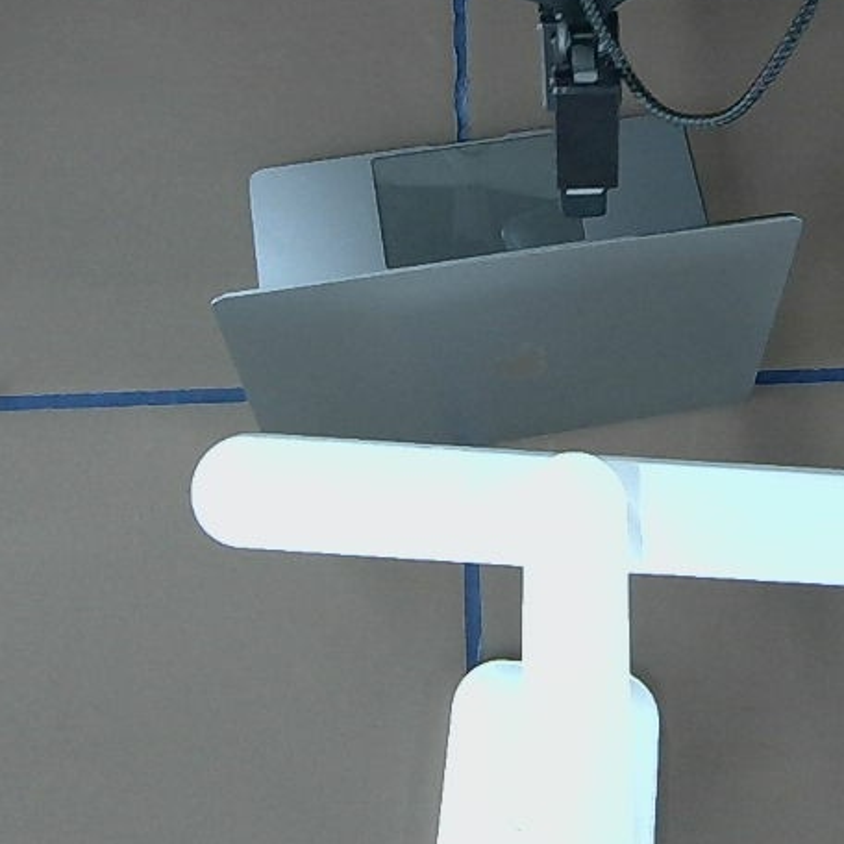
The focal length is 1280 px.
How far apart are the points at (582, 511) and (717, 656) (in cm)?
37.4
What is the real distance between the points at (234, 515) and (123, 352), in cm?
41.6
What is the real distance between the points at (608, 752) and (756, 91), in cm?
59.2
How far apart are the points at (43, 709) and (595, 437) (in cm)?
36.5
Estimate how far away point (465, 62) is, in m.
0.93
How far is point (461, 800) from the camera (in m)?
0.72
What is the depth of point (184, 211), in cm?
87.8
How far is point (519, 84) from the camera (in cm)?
92.8
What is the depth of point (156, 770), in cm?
73.6
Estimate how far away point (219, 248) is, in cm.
87.0
